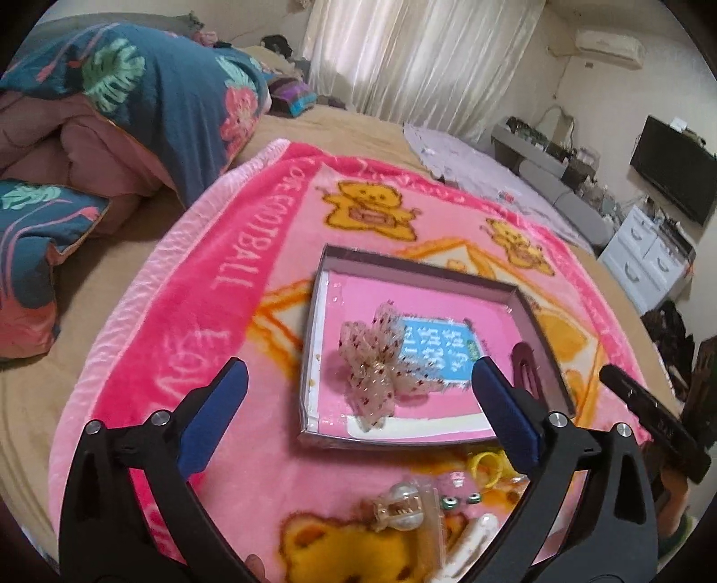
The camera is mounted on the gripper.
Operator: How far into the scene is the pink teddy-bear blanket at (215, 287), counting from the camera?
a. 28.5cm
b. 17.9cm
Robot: a
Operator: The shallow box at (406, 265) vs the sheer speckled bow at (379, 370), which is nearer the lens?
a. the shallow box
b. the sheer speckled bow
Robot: b
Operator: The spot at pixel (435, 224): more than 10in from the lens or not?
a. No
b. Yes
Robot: b
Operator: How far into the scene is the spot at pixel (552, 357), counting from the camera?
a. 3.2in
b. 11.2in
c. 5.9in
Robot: b
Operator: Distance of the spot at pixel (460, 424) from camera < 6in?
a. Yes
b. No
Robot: b
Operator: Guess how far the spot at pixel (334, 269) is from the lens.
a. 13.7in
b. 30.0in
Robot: a
